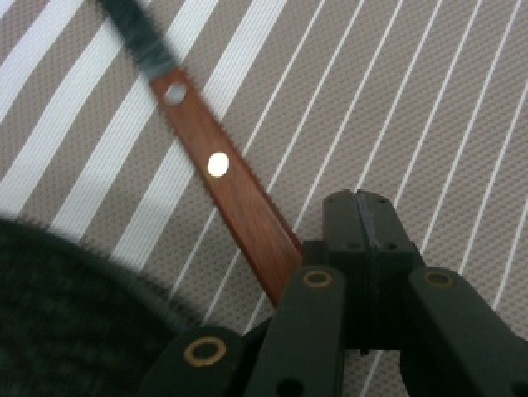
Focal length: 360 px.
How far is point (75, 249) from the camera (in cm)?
8.9
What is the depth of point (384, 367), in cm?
10.5
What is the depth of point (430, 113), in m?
0.121
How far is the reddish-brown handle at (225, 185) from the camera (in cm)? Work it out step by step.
Physical span ≈ 1.4 cm
Opposite edges: (211, 194), (250, 171)
Apparent span = √((250 − 211)² + (194 − 171)²) = 45 px
Depth = focal length × physical span ÷ apparent span = 360 × 1.4 ÷ 45 = 11.2 cm
